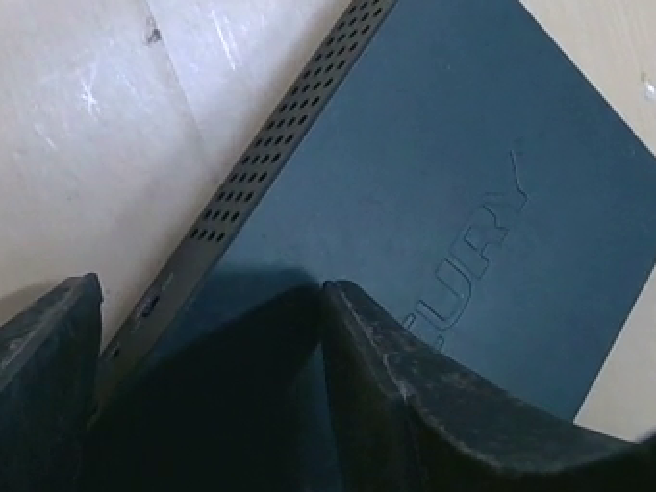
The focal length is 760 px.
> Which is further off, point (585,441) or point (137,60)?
point (137,60)
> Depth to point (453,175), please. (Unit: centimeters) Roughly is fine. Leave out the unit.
16
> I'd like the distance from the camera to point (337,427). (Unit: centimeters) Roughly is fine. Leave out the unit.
13
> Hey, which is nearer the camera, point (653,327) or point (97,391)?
point (97,391)
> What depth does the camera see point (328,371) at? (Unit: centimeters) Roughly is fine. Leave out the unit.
14
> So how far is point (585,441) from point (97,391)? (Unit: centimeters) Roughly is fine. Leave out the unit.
10
